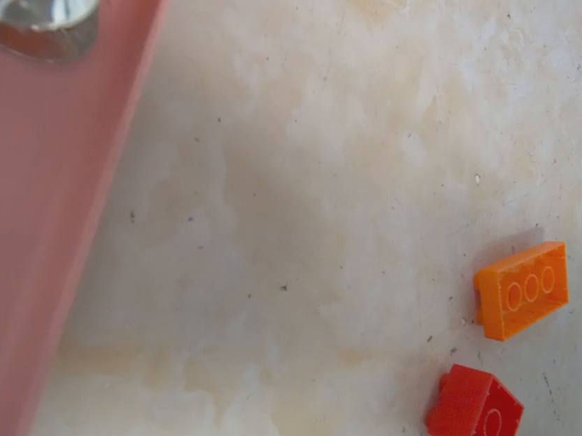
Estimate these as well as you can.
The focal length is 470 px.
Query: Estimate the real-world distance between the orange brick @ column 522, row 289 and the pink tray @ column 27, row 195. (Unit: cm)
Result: 21.6
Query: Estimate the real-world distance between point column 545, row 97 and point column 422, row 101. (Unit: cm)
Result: 10.5
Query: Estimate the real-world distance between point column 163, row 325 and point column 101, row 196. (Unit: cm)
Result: 4.2
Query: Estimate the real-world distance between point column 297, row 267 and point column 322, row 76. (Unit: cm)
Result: 6.5
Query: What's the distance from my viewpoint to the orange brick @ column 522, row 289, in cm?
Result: 23.2
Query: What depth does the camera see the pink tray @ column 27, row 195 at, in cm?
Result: 11.2
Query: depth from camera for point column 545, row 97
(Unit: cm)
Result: 26.8
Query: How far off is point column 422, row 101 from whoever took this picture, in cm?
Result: 20.6
